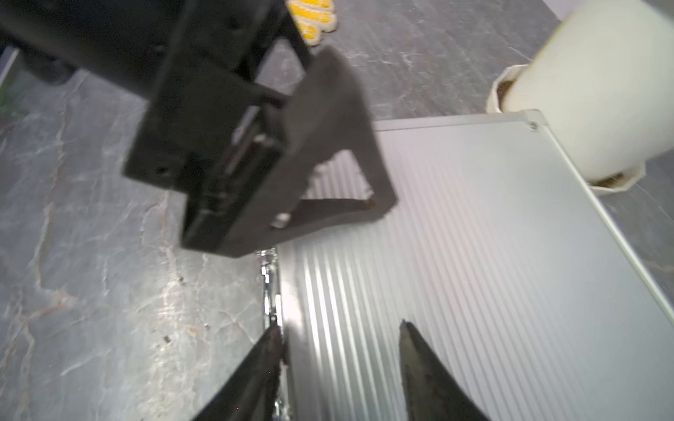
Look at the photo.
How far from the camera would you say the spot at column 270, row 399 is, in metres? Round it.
0.09 metres

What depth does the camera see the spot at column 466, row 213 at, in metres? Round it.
0.13 metres

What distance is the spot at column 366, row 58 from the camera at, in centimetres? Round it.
27 centimetres

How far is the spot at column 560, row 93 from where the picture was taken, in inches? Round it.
8 inches

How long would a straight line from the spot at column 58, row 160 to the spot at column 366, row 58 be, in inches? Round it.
11 inches

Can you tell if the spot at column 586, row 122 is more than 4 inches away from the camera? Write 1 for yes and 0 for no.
1

